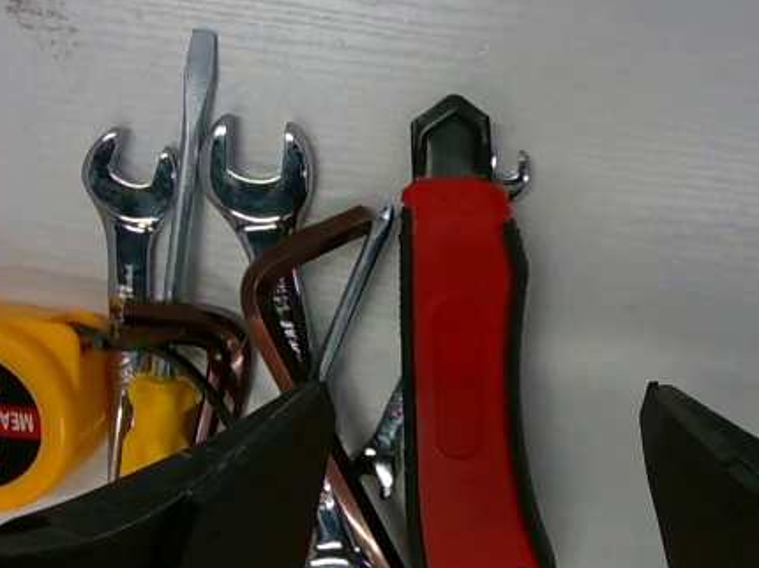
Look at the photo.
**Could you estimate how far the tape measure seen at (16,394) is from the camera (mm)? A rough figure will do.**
179 millimetres

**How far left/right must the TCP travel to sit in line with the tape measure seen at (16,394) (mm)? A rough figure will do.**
121 millimetres left

